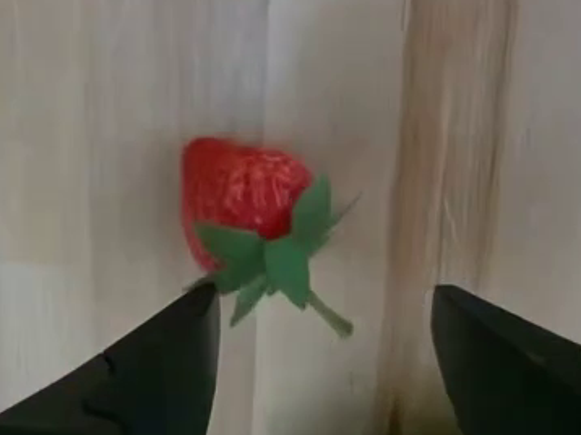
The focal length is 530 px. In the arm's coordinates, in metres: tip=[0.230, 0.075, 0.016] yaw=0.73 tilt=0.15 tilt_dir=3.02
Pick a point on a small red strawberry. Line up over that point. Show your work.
Small red strawberry: at (249, 205)
Spot straight below the gripper: (342, 262)
Error right in the picture ≈ -0.020 m
Error up in the picture ≈ 0.019 m
Picture right, in the arm's axes = (cos(yaw), sin(yaw)) = (cos(0.73), sin(0.73)) = (0.745, 0.667)
Picture up, in the arm's axes = (-sin(yaw), cos(yaw)) = (-0.667, 0.745)
Move = error right · picture right + error up · picture up = -0.020 · (0.745, 0.667) + 0.019 · (-0.667, 0.745) = (-0.028, 0.001) m
Goal = tip + move = (0.230, 0.075) + (-0.028, 0.001) = (0.202, 0.076) m
Distance to move = √((-0.028)² + 0.001²) = 0.028 m
Lined up before moving (within 0.02 m)? 0.028 ≥ 0.02, so no
